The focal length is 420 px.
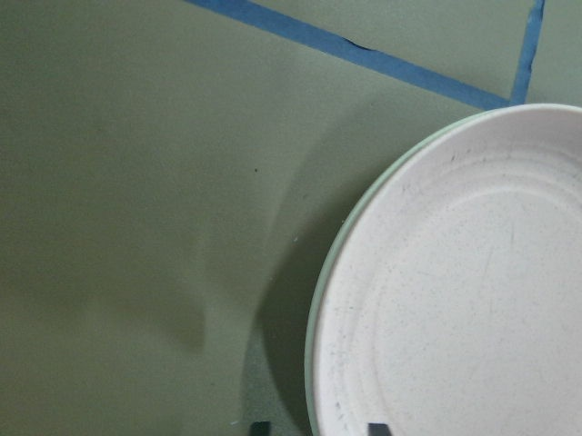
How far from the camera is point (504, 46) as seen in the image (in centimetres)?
22.3

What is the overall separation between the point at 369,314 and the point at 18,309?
5.88 inches

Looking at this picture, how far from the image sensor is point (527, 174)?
21.3 centimetres

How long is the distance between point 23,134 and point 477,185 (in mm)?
205

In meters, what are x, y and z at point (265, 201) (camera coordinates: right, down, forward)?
(-0.012, -0.009, 0.195)

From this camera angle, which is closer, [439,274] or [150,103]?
[150,103]

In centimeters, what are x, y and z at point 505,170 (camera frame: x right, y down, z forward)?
(10.5, -2.5, 20.8)

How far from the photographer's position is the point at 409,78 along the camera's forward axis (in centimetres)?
21.0

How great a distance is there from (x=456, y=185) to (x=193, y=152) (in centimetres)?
12.3

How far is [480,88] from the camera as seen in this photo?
220 mm

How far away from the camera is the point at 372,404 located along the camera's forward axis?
0.19 m

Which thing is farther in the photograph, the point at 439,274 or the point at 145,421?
the point at 439,274

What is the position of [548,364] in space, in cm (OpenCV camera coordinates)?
(13.5, 7.6, 22.1)

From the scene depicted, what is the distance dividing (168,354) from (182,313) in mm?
19

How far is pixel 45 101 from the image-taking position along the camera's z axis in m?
0.17

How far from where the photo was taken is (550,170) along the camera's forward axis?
21.5 cm

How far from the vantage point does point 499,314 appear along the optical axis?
21.4 centimetres

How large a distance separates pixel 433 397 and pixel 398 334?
0.04 meters

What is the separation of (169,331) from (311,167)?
0.10 meters

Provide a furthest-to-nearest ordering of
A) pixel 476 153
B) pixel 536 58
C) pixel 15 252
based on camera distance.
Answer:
pixel 536 58, pixel 476 153, pixel 15 252

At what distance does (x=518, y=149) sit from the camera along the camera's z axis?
0.20m

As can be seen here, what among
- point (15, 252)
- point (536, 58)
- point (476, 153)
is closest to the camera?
point (15, 252)

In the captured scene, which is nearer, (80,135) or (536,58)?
(80,135)
